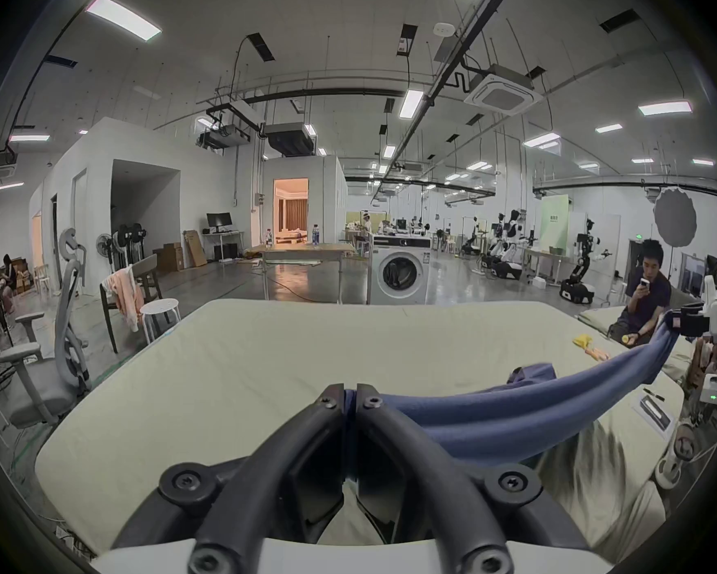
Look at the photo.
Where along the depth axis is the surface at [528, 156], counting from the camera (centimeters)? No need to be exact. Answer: 536 cm.
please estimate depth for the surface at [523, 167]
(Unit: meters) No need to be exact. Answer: 5.49 m.
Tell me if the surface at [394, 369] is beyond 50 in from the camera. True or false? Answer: False.
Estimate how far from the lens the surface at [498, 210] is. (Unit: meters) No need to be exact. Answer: 6.28 m.
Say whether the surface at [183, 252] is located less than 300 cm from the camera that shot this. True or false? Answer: False.
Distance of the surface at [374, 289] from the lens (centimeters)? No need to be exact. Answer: 231 cm.
